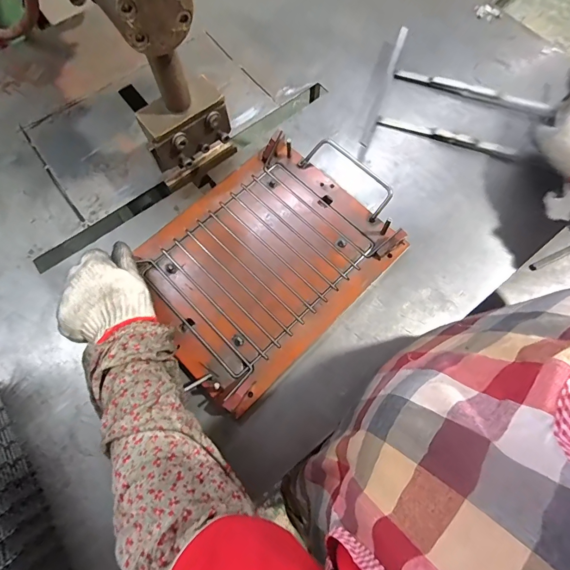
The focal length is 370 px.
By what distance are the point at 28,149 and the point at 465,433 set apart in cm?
66.0

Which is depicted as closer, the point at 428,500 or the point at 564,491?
the point at 564,491

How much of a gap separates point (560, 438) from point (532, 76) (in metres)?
0.648

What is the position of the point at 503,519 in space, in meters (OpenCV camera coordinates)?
(0.087, 0.093, 0.147)

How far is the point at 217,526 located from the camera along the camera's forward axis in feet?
0.750

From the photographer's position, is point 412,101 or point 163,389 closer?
point 163,389

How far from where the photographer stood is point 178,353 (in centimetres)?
44.1

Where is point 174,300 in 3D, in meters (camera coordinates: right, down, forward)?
(-0.138, 0.020, 0.462)

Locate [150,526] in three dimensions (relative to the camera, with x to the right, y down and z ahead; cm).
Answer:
(-8.7, 15.6, 23.9)

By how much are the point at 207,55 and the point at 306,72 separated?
0.566 feet

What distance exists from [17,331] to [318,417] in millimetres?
387

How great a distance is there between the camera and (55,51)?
2.009 ft

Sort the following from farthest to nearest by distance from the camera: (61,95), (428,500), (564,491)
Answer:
(61,95)
(428,500)
(564,491)

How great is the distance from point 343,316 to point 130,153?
0.393m

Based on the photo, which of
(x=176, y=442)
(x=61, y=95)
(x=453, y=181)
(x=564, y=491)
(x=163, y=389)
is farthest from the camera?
(x=61, y=95)

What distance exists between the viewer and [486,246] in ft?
1.636

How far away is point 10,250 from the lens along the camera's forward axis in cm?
50.0

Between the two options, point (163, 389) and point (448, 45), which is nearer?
point (163, 389)

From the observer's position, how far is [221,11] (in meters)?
0.635

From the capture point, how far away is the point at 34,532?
1.238ft

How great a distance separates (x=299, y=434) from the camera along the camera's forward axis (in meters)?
0.416

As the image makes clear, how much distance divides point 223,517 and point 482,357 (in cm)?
19.6

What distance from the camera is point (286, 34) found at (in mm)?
618
